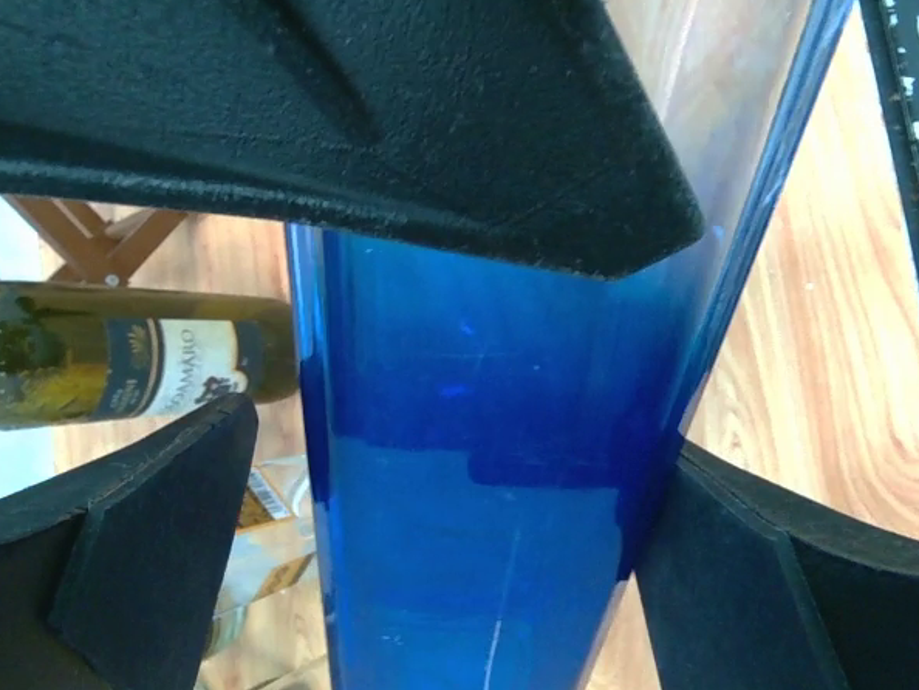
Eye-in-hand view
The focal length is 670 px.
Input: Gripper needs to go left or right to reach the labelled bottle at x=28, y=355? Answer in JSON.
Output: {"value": "left"}
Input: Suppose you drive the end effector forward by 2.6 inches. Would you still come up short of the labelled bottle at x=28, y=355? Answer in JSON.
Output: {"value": true}
